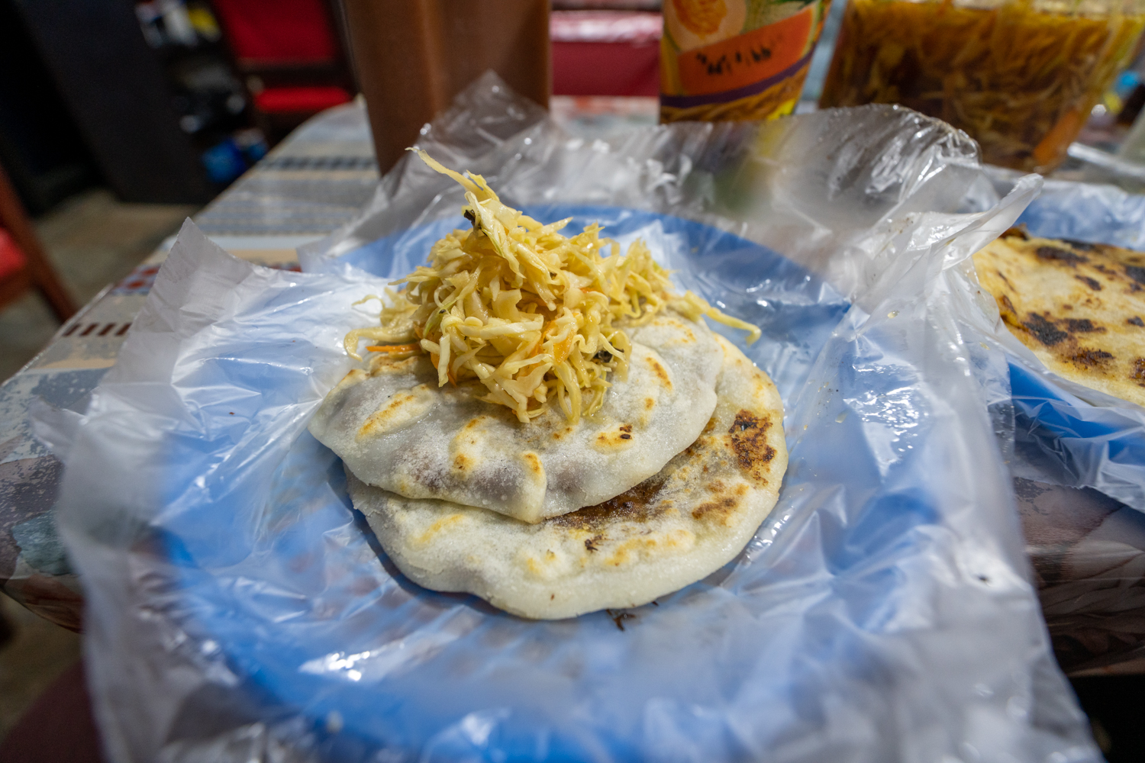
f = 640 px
**Question:** the stacked pupusa seen at (554, 422) how wide
Roughly is fine.
**Answer:** About 5 inches

**Question:** So how far away from us is the stacked pupusa seen at (554, 422) in this picture? Roughly is fine.
**Answer:** About 7 inches

